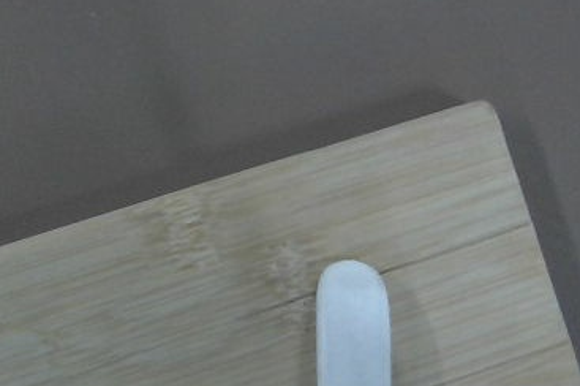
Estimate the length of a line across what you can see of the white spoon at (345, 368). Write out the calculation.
True size ≈ 1.6 cm
Endpoints: (318, 368), (389, 368)
Size in pixels = 389 - 318 = 71 px
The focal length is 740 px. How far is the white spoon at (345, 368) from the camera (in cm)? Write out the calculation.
Depth = focal length × true size / size in pixels = 740 × 1.6 / 71 = 16.7 cm
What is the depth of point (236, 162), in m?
0.20
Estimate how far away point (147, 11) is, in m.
0.20
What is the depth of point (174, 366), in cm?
17.8
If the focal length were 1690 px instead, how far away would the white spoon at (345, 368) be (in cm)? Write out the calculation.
Depth = focal length × true size / size in pixels = 1690 × 1.6 / 71 = 38.1 cm
